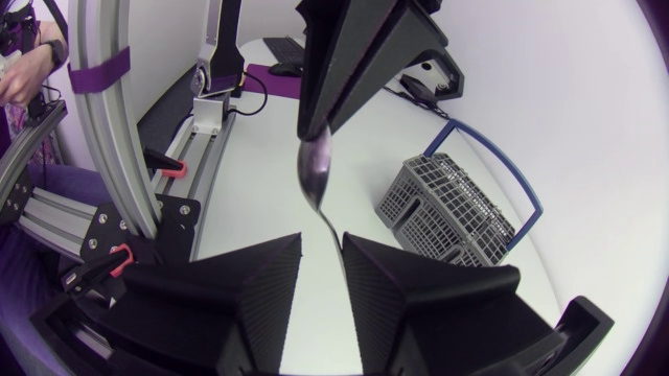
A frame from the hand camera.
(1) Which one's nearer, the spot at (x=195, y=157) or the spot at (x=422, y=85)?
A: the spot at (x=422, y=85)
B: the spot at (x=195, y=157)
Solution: B
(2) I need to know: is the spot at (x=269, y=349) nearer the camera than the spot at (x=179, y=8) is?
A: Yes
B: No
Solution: A
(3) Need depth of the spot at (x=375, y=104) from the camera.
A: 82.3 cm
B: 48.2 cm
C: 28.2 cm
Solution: A
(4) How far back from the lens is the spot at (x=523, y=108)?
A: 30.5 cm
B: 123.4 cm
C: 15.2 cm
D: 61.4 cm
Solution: D
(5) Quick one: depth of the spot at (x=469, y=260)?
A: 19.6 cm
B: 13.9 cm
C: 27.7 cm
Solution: C
